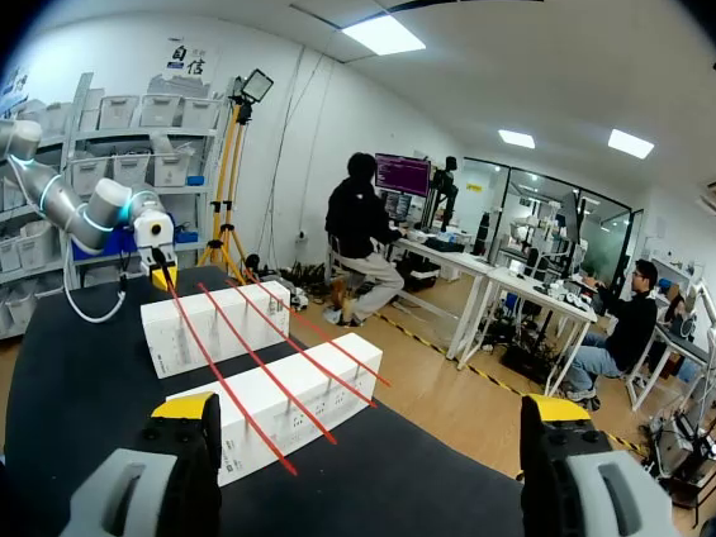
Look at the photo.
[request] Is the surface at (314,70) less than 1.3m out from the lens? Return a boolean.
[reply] False
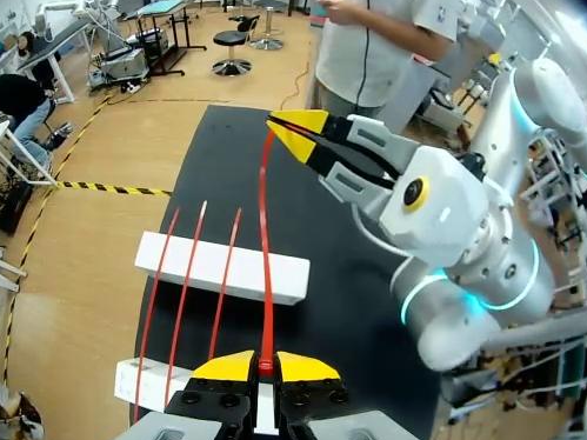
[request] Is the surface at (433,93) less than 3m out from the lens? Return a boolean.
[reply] True
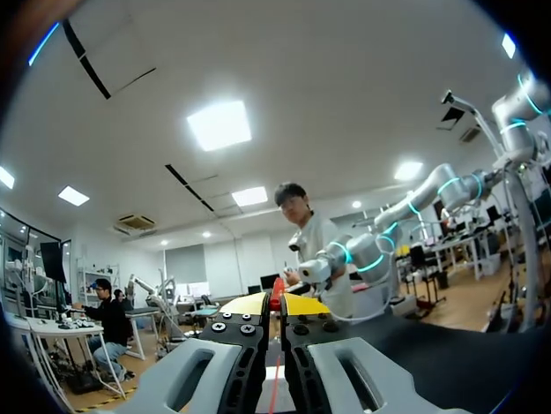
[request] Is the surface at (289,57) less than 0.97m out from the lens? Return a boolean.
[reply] False
